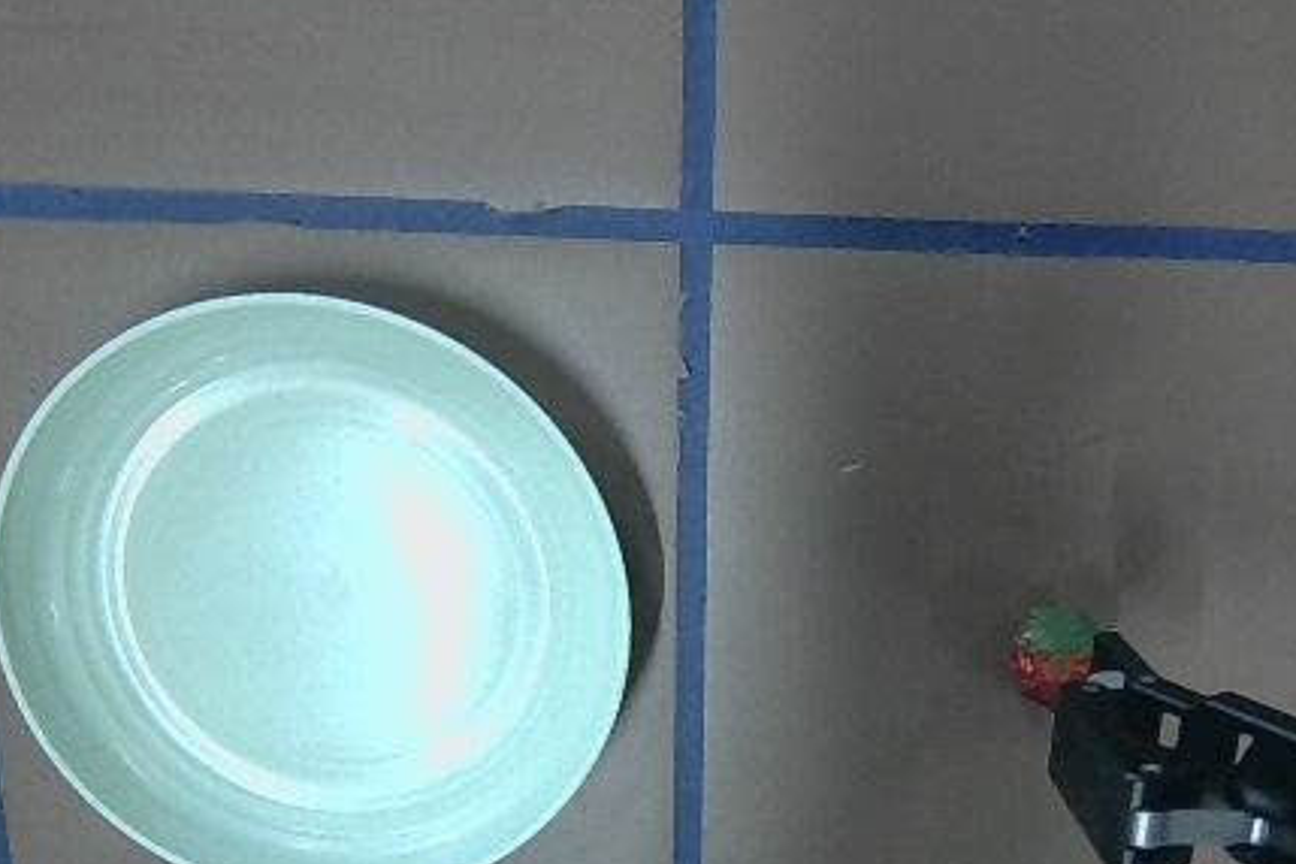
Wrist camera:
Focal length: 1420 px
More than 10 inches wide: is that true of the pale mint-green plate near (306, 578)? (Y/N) N
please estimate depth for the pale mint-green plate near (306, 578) 17.8 inches
